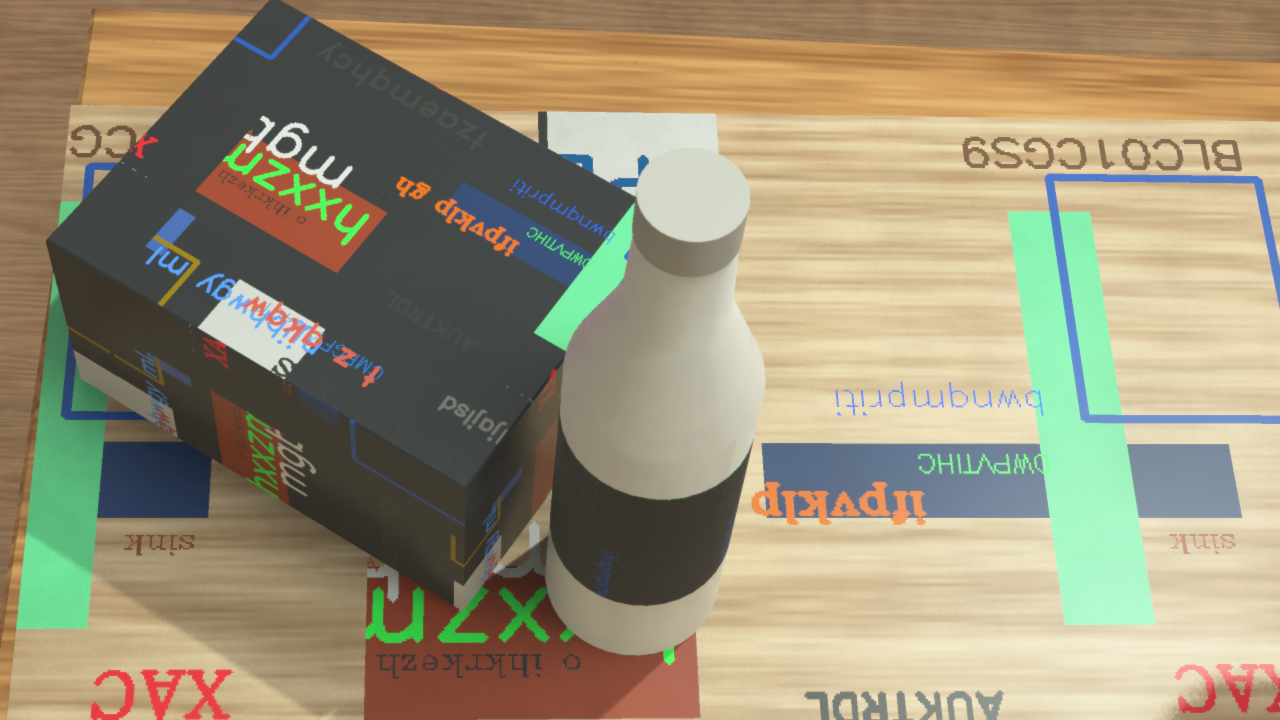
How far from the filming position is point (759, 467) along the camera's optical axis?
0.848m

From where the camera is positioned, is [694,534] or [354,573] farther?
[354,573]

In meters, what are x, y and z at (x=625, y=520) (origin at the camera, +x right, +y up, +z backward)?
(-0.004, -0.049, -0.724)

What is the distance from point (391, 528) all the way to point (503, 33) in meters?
0.239

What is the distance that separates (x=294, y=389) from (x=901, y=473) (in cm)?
22.8

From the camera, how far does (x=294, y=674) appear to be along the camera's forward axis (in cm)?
79.6

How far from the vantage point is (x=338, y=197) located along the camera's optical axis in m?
0.786

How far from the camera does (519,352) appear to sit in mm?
761

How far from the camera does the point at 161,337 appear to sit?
0.777 m

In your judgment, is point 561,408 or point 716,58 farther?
point 716,58

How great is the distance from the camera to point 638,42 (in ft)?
3.091

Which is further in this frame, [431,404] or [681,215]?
[431,404]

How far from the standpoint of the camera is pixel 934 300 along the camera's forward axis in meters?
0.890

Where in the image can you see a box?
(346, 294)

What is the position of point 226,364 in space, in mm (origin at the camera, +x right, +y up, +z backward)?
(-132, -1, -764)

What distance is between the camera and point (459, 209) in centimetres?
78.7

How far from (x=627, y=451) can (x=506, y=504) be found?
0.110 meters

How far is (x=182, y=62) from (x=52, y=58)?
1.040 m
